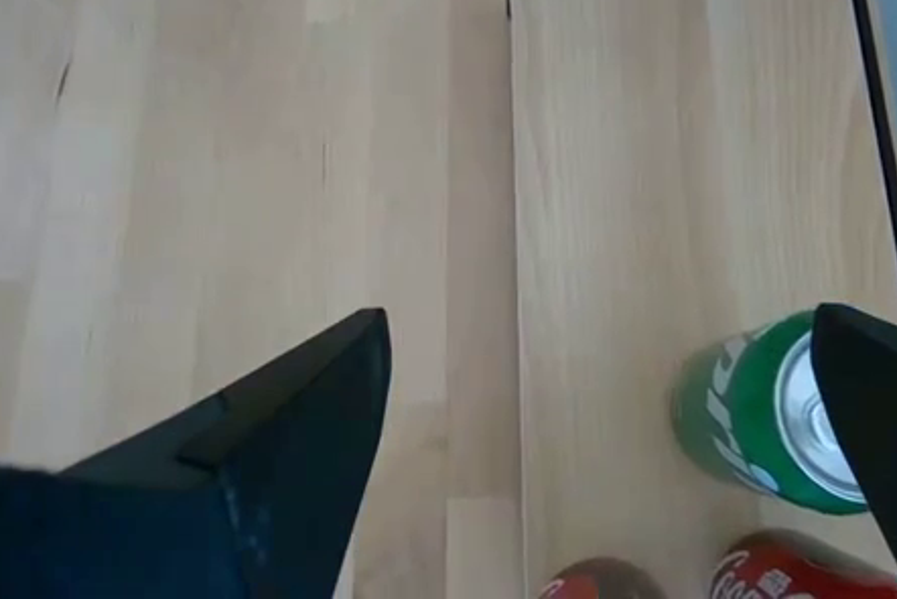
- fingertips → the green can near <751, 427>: 12.4 centimetres
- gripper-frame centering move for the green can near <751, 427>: right by 5.9 centimetres and down by 7.6 centimetres
